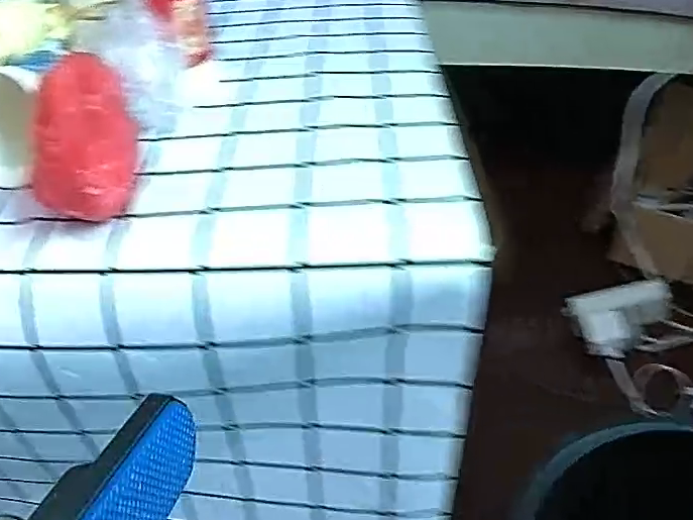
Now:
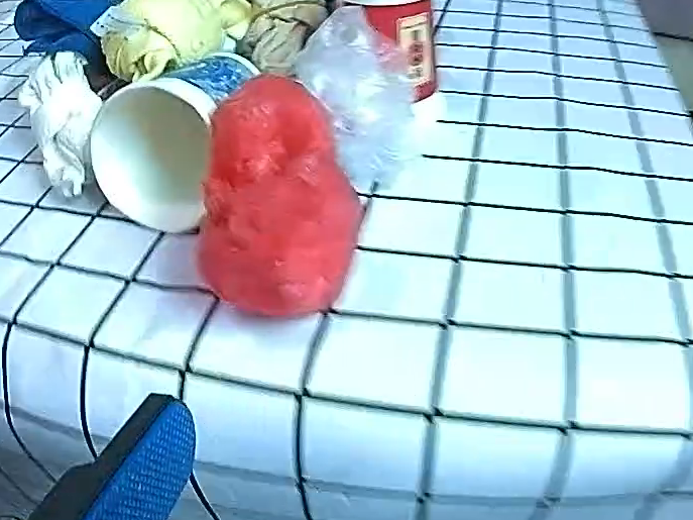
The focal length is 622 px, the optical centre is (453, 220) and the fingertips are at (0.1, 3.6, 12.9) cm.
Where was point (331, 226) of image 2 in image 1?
[122, 151]
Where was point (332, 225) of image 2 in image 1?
[123, 151]
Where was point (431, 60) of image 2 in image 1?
[207, 35]
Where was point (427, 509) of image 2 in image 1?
[217, 364]
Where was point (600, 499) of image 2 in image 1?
[348, 334]
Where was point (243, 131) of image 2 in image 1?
[57, 88]
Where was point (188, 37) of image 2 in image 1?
[18, 40]
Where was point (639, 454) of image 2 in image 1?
[362, 284]
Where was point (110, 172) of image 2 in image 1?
out of view
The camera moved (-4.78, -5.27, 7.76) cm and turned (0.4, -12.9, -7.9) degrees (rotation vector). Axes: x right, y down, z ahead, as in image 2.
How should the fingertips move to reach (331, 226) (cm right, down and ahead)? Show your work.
In image 1: (122, 151)
Lens distortion: too large to triangulate
Depth ≈ 20.6 cm
Right of the camera = (x - centre x) * depth / focal length = (331 - 453) * 20.6 / 622 = -4.0 cm
Down from the camera = (y - centre y) * depth / focal length = (226 - 220) * 20.6 / 622 = 0.2 cm
From the fingertips = (right, down, depth) - fingertips = (-4.0, 0.2, 20.6) - (0.1, 3.6, 12.9) = (-4.1, -3.4, 7.7) cm
Between the fingers? no
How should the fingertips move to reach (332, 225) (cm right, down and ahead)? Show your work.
In image 1: (123, 151)
Lens distortion: too large to triangulate
Depth ≈ 20.6 cm
Right of the camera = (x - centre x) * depth / focal length = (332 - 453) * 20.6 / 622 = -4.0 cm
Down from the camera = (y - centre y) * depth / focal length = (225 - 220) * 20.6 / 622 = 0.2 cm
From the fingertips = (right, down, depth) - fingertips = (-4.0, 0.2, 20.6) - (0.1, 3.6, 12.9) = (-4.1, -3.4, 7.7) cm
Between the fingers? no
